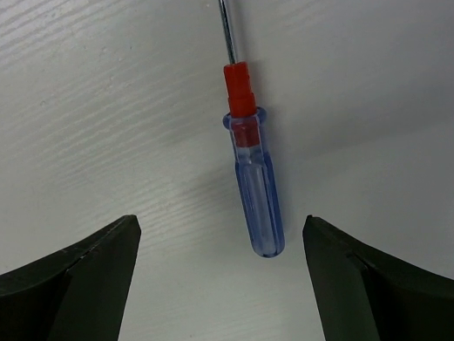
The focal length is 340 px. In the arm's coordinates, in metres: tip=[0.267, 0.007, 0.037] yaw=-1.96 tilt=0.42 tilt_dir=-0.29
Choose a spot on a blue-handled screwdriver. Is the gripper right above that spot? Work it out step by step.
Blue-handled screwdriver: at (257, 194)
Going straight down, the gripper lands at: (223, 185)
Error right in the image ≈ 0.018 m
Error up in the image ≈ 0.001 m
Image right, in the arm's axes = (cos(yaw), sin(yaw)) = (cos(-1.96), sin(-1.96)) = (-0.379, -0.925)
Image up, in the arm's axes = (-sin(yaw), cos(yaw)) = (0.925, -0.379)
Move = error right * image right + error up * image up = 0.018 * (-0.379, -0.925) + 0.001 * (0.925, -0.379) = (-0.006, -0.017) m
New position = tip + move = (0.267, 0.007) + (-0.006, -0.017) = (0.261, -0.010) m
Length of the move = sqrt((-0.006)^2 + (-0.017)^2) = 0.018 m
Lined up (within 0.02 m)? 0.018 < 0.02, so yes
